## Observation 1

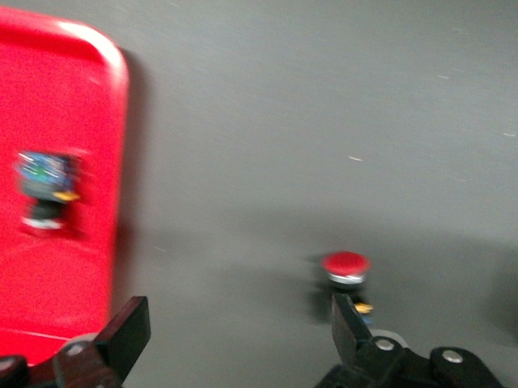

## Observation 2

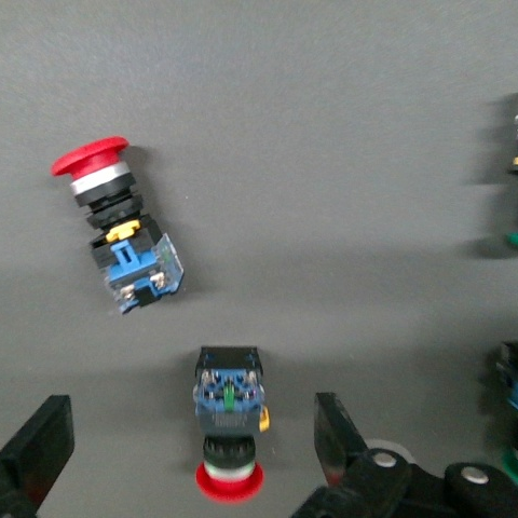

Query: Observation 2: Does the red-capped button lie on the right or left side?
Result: left
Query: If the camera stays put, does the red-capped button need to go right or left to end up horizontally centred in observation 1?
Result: left
